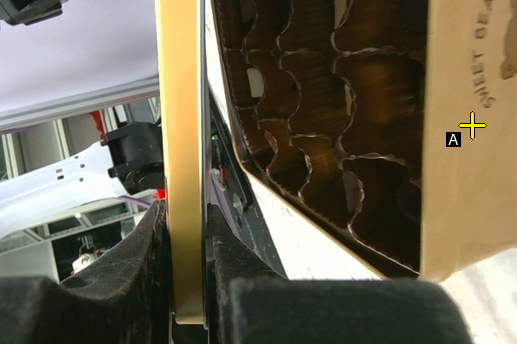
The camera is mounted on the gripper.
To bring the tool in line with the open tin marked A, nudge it right.
